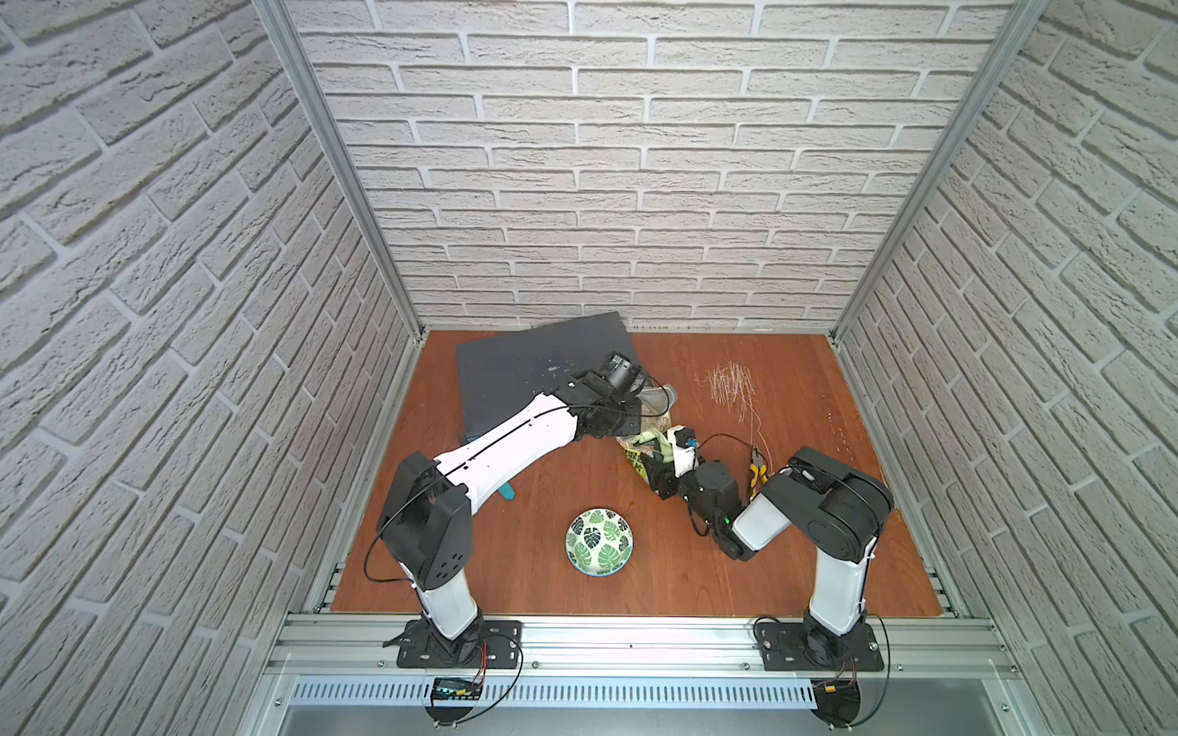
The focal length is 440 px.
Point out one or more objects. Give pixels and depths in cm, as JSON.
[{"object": "leaf pattern breakfast bowl", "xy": [599, 541], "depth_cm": 85.8}, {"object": "aluminium front rail", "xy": [603, 647], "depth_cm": 77.4}]
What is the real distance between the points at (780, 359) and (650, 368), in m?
0.356
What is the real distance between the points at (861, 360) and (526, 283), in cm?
90.4
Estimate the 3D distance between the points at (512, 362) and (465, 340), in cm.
20.0
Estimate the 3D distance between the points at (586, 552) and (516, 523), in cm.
15.5
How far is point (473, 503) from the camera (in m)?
0.474
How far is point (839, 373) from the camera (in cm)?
114.1
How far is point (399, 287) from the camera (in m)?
1.132
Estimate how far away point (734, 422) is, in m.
1.048
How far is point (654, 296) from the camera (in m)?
1.187
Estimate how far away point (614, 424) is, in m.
0.720
